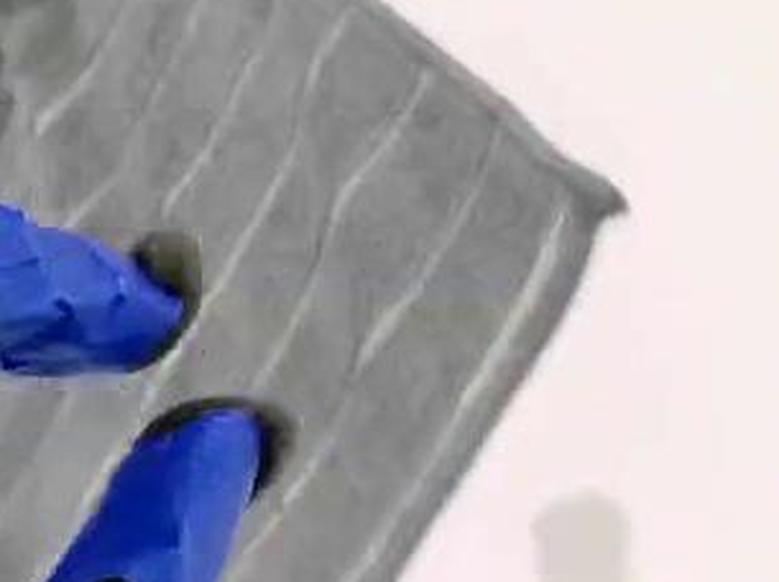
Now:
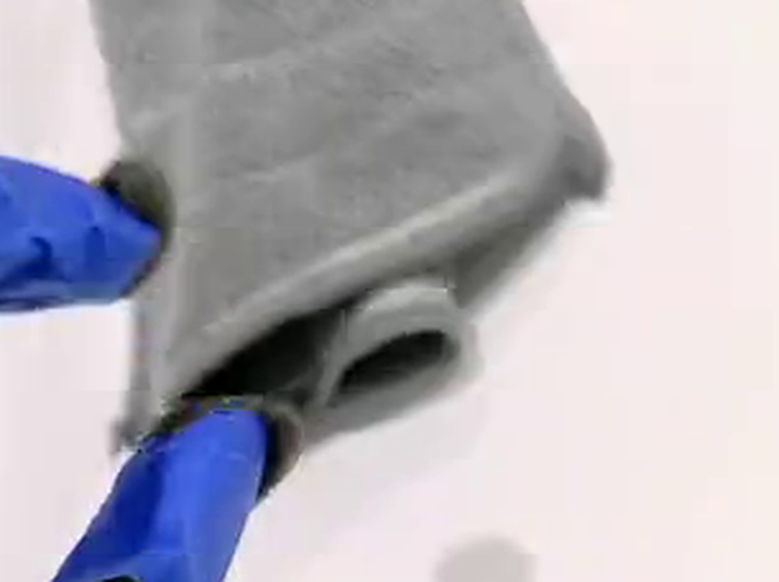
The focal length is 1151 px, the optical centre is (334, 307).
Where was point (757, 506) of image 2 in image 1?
out of view
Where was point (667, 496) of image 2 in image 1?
out of view
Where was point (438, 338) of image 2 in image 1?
moved
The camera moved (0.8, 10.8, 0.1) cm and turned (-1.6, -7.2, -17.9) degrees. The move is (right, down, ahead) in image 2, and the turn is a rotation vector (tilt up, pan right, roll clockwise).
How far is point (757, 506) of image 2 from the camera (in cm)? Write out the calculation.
Match in image 1: out of view, so can't triangulate
Depth ≈ 18.0 cm
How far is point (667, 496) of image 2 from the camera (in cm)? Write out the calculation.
Match in image 1: out of view, so can't triangulate
Depth ≈ 18.9 cm
